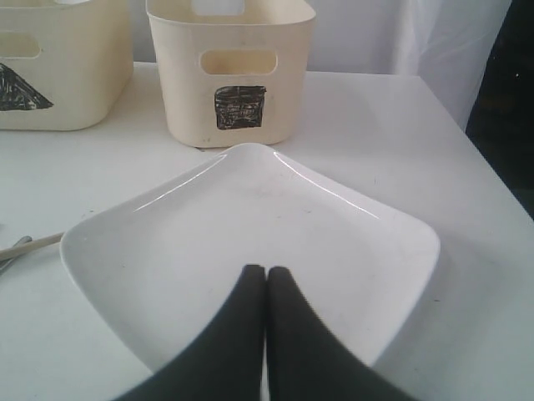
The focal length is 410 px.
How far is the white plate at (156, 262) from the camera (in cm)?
34.2
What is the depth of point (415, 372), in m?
0.281
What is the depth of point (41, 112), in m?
0.503
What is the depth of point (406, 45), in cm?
80.8
